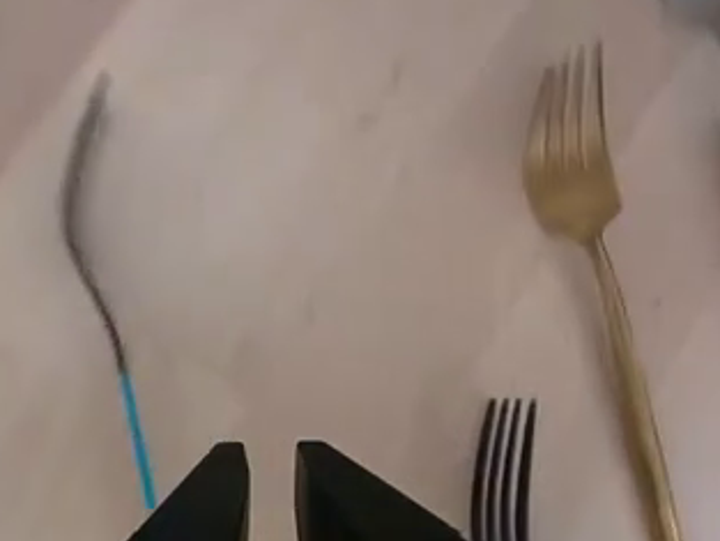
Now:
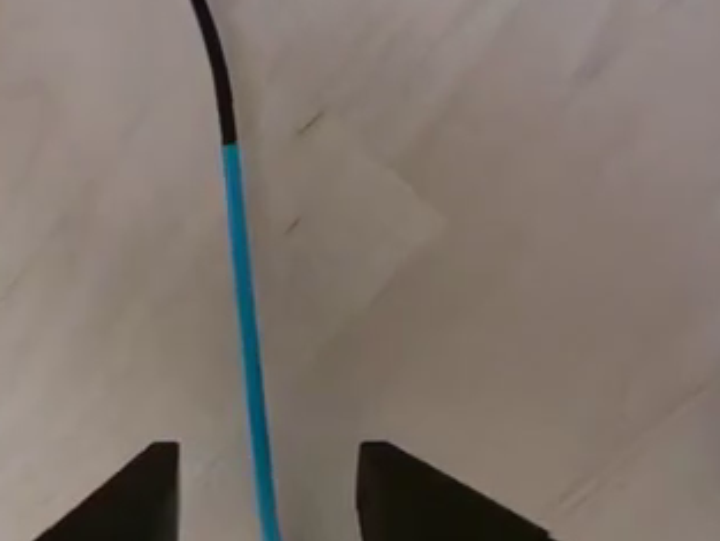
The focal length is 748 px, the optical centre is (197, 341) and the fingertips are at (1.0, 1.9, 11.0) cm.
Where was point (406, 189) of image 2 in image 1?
[228, 385]
